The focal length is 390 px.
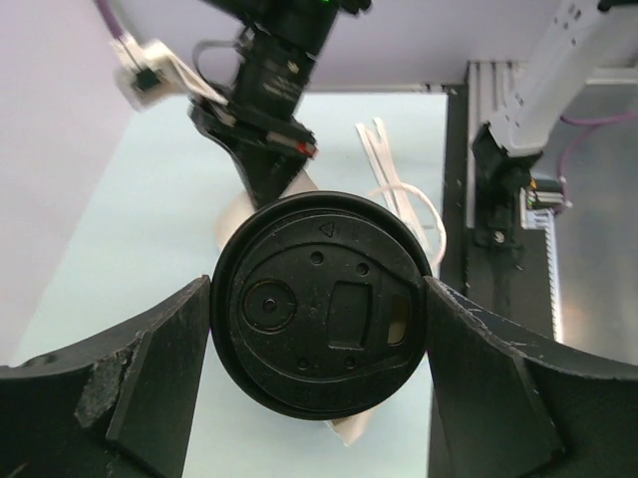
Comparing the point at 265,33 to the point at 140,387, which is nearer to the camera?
the point at 140,387

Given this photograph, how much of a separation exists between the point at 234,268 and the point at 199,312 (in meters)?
0.020

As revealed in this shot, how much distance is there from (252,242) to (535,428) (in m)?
0.102

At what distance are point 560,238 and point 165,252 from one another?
665mm

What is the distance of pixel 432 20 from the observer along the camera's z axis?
71.8cm

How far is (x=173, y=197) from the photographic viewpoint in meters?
0.763

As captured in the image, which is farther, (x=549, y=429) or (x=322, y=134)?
(x=322, y=134)

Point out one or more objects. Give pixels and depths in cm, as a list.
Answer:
- black lid [321, 304]: 14.0 cm

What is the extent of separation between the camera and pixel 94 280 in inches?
27.84

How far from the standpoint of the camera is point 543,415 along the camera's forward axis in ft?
0.227

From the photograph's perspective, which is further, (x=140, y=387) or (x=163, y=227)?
(x=163, y=227)

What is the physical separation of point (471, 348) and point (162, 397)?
8.2cm

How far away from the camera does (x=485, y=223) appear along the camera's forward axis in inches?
24.26

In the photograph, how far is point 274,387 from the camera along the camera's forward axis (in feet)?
0.450

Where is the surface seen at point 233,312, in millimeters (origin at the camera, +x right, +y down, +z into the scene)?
(-31, 25, 138)

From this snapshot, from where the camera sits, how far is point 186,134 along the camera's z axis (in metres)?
0.835

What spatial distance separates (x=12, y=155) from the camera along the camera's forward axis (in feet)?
2.114

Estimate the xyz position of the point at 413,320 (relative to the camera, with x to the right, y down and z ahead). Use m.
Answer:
(0.033, 0.029, 0.142)
